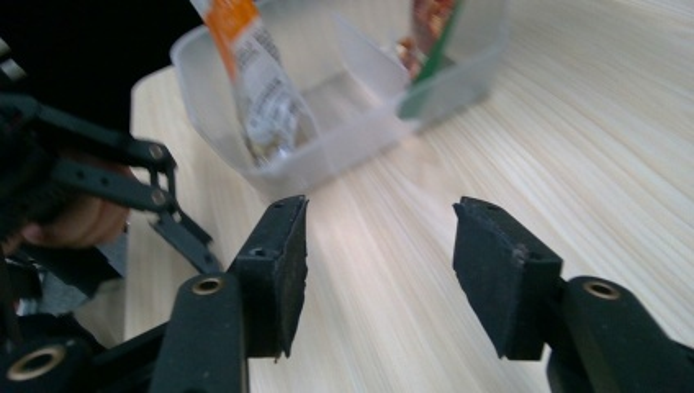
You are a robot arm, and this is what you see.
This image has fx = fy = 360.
For point [511, 58] and point [372, 261], which is farther from the camera?

point [511, 58]

Depth reading at the orange-and-white pouch @ [257, 90]? Use mm.

256 millimetres

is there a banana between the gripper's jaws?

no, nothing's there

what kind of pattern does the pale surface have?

it has a light, streaky wood grain pattern.

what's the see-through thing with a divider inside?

a clear plastic bin

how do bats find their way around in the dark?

many bats make high-pitched sounds and listen for the echoes.

